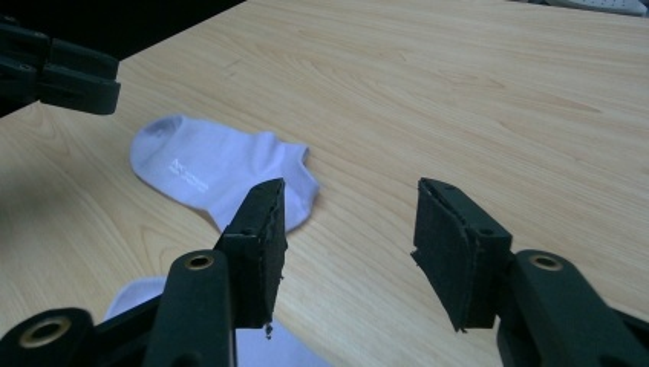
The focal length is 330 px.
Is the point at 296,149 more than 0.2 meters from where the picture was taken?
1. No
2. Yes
2
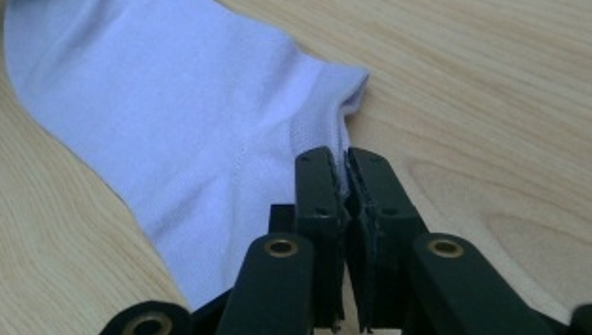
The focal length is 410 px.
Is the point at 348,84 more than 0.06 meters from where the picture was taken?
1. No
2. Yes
2
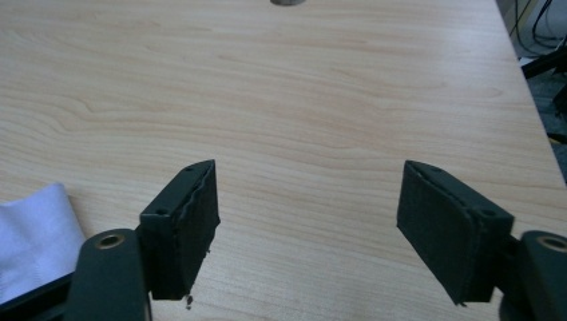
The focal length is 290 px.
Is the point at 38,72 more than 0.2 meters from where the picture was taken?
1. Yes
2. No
1
